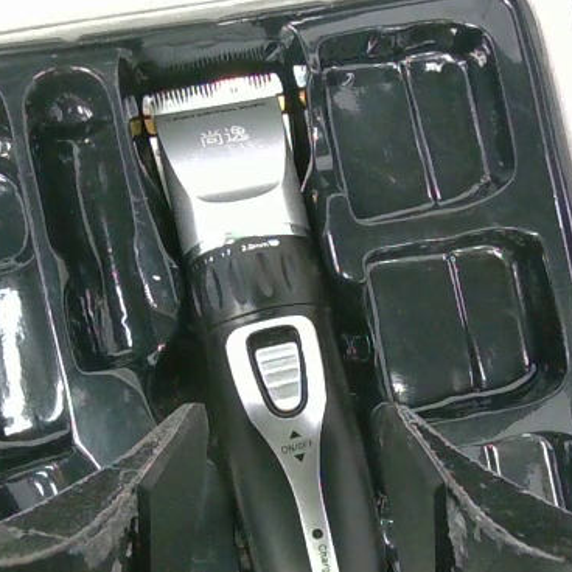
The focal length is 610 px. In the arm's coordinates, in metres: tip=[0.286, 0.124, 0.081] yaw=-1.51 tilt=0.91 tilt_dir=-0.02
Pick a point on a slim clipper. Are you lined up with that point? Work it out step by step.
Slim clipper: at (280, 403)
Spot straight below the gripper: (290, 415)
Gap right in the image: about -0.003 m
Gap up in the image: about 0.003 m
Image right, in the arm's axes = (cos(yaw), sin(yaw)) = (cos(-1.51), sin(-1.51)) = (0.061, -0.998)
Image up, in the arm's axes = (-sin(yaw), cos(yaw)) = (0.998, 0.061)
Move = gap right * image right + gap up * image up = -0.003 * (0.061, -0.998) + 0.003 * (0.998, 0.061) = (0.003, 0.003) m
Target = tip + move = (0.286, 0.124) + (0.003, 0.003) = (0.289, 0.127) m
Distance to move = sqrt(0.003^2 + 0.003^2) = 0.004 m
Lined up (within 0.02 m)? 0.004 < 0.02, so yes
